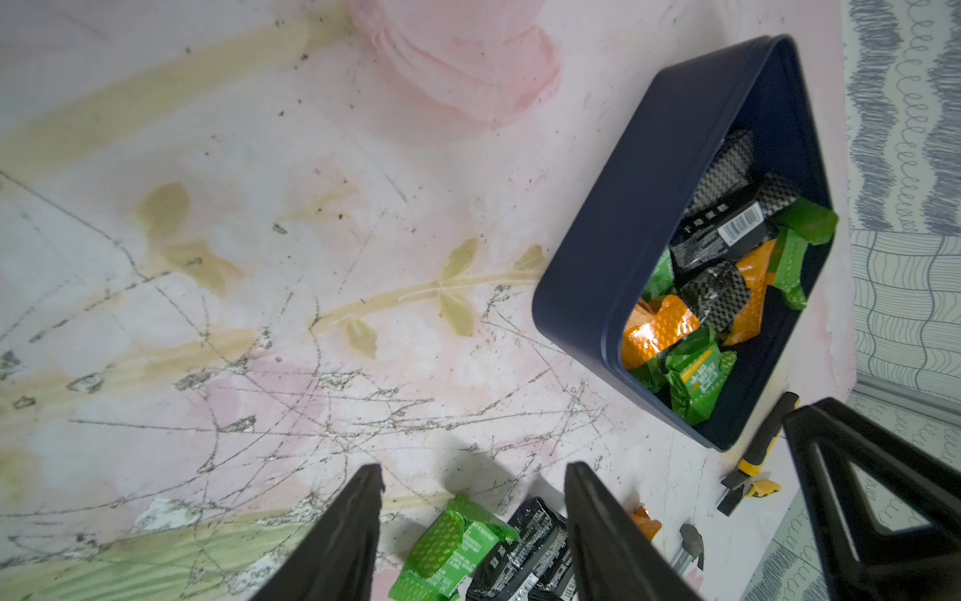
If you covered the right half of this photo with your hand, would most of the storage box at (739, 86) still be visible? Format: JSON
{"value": "no"}
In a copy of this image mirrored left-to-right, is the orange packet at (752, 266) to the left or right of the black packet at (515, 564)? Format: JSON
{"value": "left"}
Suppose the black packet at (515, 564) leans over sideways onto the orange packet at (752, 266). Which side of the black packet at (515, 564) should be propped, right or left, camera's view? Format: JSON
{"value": "right"}
